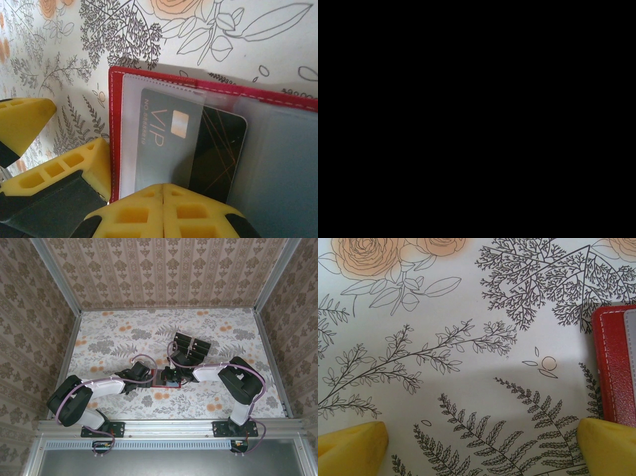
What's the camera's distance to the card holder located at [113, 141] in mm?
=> 129 mm
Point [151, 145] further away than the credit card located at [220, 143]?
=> yes
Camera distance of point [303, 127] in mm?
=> 61 mm
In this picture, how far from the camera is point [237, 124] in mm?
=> 74 mm
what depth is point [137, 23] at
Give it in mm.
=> 105 mm
